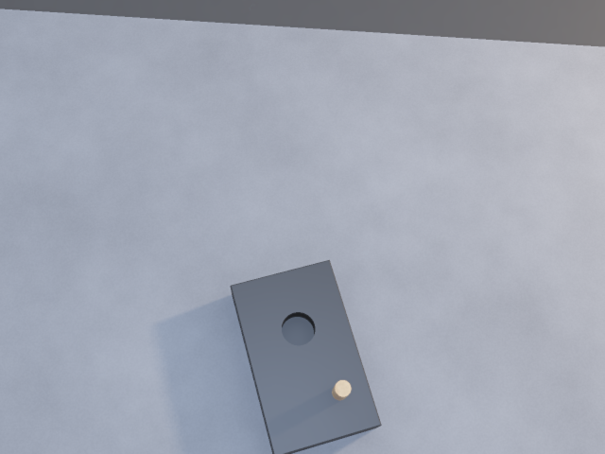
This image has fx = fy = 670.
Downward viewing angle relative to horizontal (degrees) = 69
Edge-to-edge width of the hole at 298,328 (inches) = 0.6
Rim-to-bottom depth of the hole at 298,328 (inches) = 0.3
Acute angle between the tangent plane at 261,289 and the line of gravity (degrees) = 90
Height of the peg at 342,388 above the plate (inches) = 0.5
